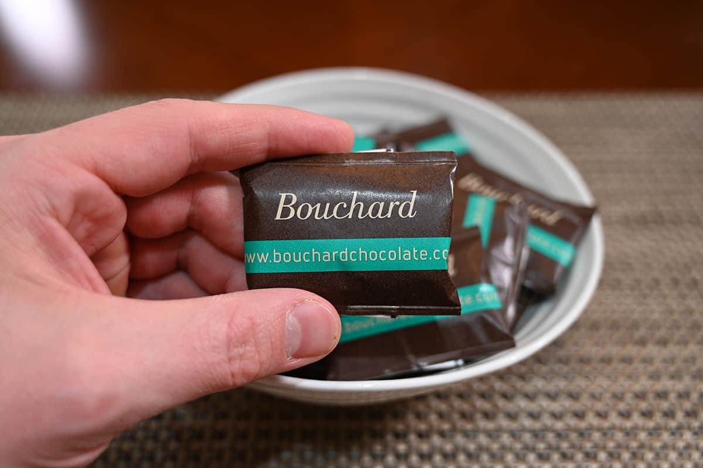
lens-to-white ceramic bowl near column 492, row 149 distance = 25.8 centimeters
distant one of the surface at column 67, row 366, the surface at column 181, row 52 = the surface at column 181, row 52
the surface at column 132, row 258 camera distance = 20.2 centimeters
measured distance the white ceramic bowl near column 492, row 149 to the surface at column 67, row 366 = 16.8 centimeters
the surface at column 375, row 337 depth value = 19.8 centimeters
